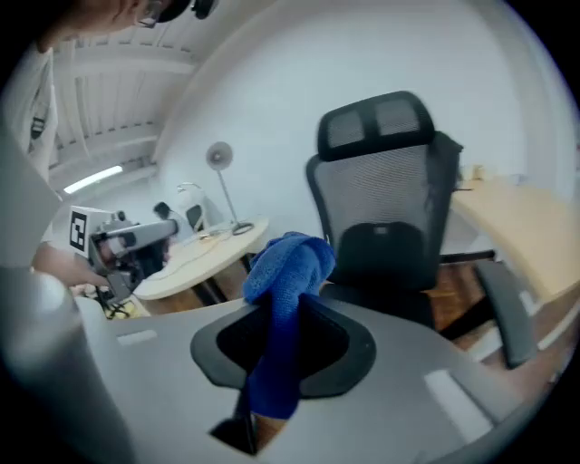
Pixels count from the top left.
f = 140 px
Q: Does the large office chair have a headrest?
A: Yes, the large office chair has a headrest.
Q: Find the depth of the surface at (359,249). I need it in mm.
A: 416mm, roughly.
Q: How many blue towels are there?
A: There is one blue towel.
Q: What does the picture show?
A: A gripper holds a blue towel in a white-walled office with a black mesh chair, light wooden desks and other equipment in the background.
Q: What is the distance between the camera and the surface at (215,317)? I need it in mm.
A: 62mm from the camera.
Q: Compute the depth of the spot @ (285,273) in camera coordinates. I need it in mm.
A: Its depth is about 95mm.
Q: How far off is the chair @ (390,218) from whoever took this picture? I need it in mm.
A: It's about 346mm away.
